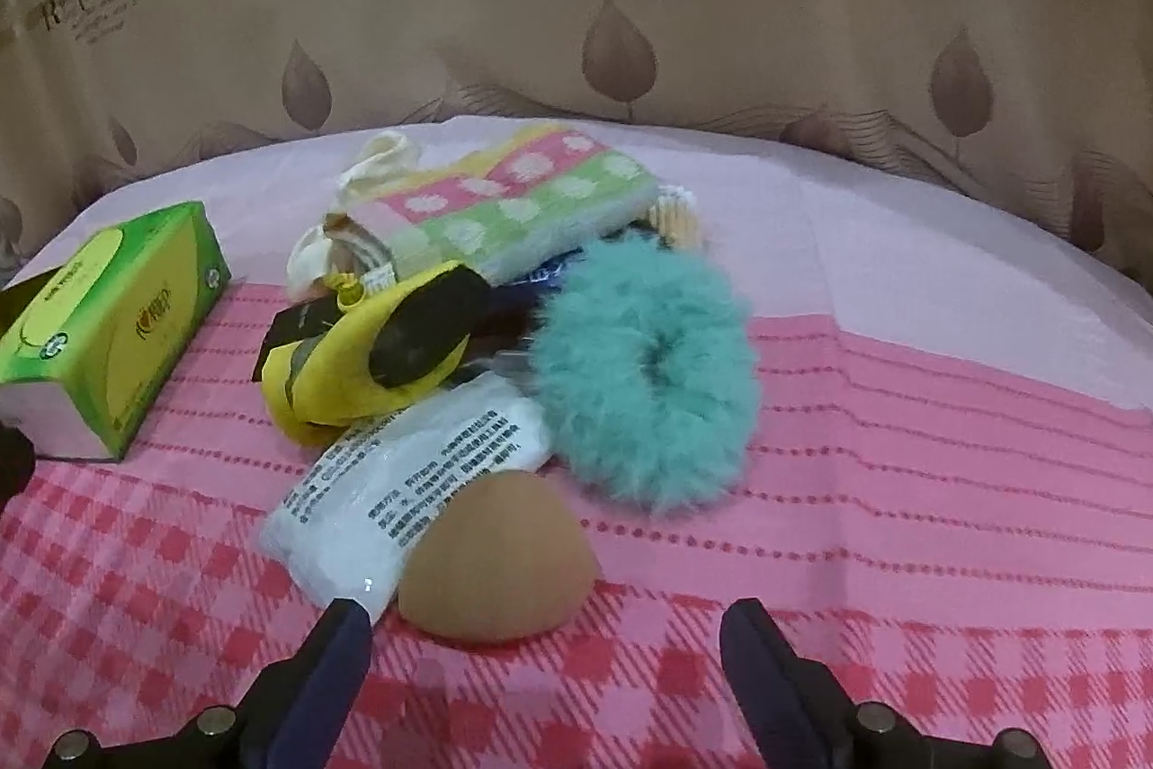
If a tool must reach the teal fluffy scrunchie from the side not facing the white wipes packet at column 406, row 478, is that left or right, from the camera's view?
right
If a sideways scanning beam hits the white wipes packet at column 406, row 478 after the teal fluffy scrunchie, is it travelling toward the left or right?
left
